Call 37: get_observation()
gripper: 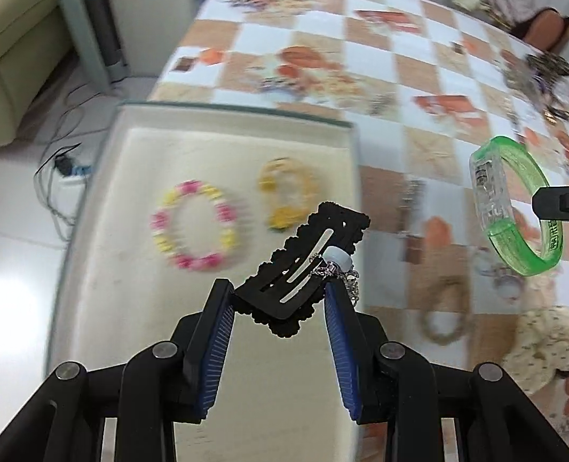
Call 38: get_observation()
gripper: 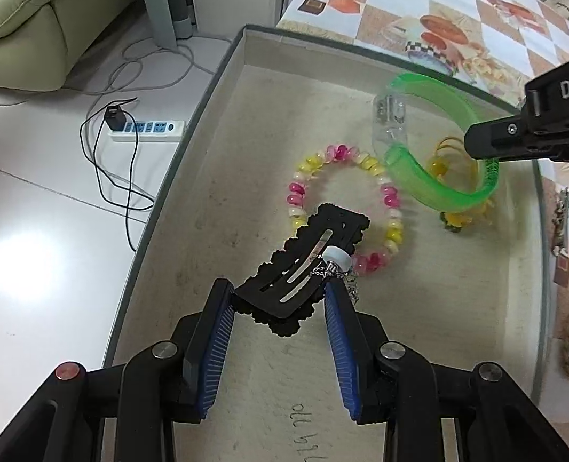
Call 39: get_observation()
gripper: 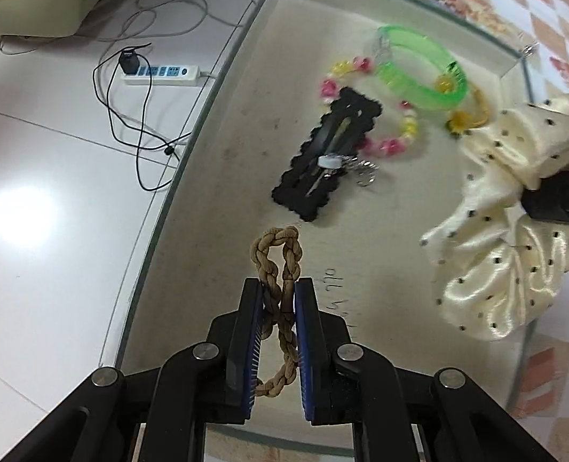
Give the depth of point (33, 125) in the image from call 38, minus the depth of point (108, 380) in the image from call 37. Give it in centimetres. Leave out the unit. 74.6
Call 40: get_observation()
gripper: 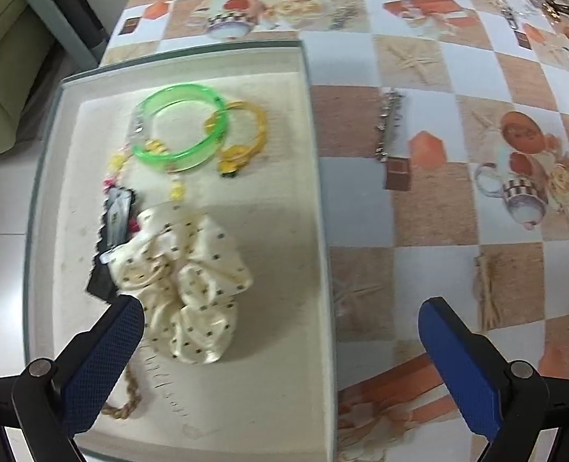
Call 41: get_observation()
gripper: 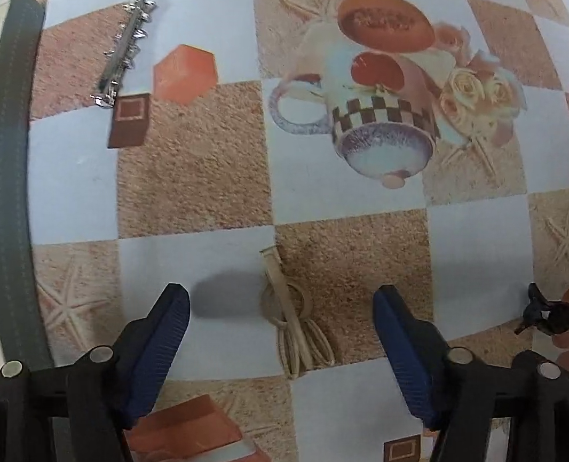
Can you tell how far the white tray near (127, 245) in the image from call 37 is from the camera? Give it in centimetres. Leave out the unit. 24.0
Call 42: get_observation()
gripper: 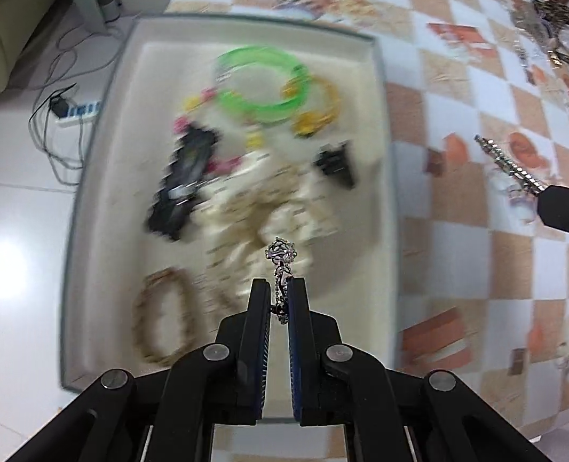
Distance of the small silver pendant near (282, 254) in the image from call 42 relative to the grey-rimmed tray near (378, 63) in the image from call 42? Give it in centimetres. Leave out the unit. 19.3
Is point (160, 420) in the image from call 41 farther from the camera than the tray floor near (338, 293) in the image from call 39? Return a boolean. false
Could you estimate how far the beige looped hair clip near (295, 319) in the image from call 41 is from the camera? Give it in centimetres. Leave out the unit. 13.0
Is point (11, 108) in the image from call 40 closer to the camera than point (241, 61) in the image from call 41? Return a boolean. false
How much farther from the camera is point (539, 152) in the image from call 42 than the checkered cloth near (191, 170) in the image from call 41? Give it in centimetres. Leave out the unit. 15.8
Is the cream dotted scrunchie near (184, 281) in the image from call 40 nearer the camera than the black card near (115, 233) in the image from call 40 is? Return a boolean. true
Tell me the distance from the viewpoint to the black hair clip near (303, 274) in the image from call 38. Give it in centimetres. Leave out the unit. 12.4
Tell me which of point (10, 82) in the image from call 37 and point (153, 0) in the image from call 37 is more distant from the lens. point (153, 0) in the image from call 37
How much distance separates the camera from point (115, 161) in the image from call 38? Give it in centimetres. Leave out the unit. 79.7
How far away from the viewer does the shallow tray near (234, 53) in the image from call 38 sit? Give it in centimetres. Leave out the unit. 17.6
